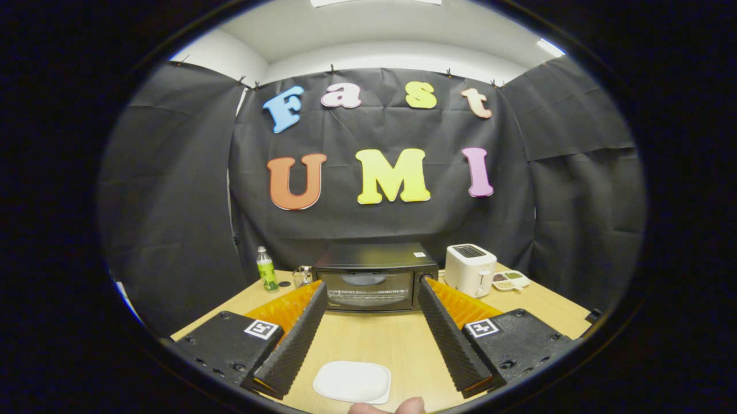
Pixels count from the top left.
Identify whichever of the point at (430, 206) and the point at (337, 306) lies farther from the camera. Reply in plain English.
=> The point at (430, 206) sits farther back.
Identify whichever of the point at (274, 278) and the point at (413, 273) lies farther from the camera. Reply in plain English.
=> The point at (274, 278) sits farther back.
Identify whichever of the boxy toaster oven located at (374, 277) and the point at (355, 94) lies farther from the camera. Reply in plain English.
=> The point at (355, 94) sits farther back.
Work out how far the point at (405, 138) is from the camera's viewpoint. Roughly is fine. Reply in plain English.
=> I'd say 89 cm.
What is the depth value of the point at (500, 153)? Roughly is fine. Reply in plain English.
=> Roughly 85 cm.
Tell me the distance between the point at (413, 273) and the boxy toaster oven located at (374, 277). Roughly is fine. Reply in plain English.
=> Approximately 10 cm.
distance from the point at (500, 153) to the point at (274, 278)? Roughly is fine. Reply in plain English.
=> Looks like 131 cm.
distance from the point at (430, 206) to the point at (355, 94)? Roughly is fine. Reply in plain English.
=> Looks like 84 cm.
